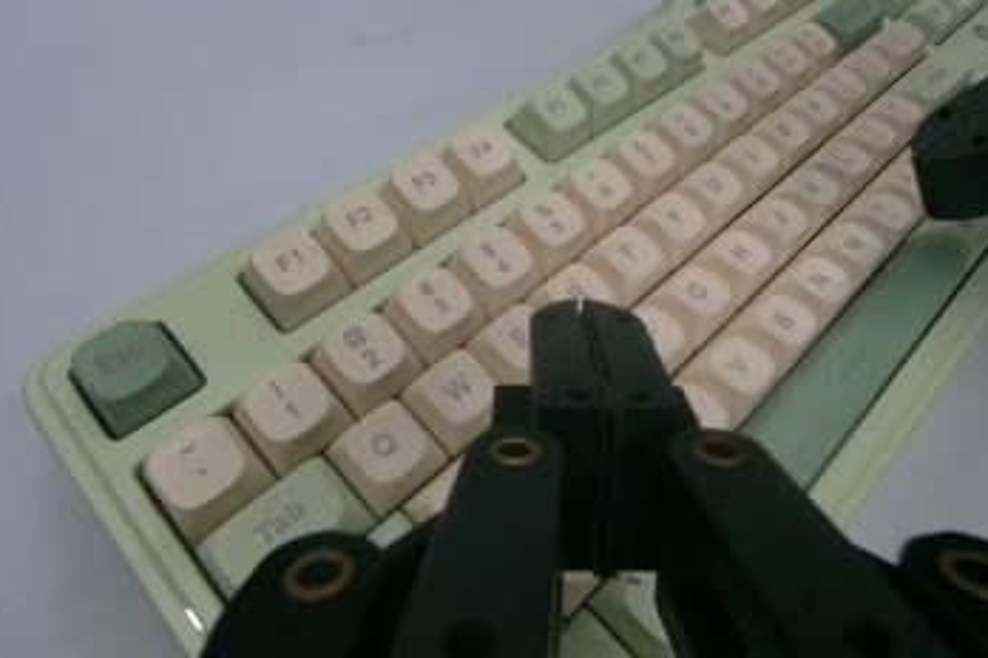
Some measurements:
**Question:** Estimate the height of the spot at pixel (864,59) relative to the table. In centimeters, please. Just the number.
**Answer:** 3.0

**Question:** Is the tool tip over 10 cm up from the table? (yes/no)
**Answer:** No.

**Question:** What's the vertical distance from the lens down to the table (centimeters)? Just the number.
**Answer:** 14.8

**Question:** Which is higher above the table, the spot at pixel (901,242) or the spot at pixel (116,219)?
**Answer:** spot at pixel (901,242)

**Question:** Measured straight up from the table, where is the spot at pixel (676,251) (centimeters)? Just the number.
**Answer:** 2.8

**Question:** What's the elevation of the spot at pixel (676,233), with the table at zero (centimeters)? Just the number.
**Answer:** 3.0

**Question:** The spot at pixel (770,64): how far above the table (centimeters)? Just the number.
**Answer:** 3.2

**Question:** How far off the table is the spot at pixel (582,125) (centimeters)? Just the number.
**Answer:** 3.5

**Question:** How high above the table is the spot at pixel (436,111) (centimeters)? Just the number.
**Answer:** 0.0

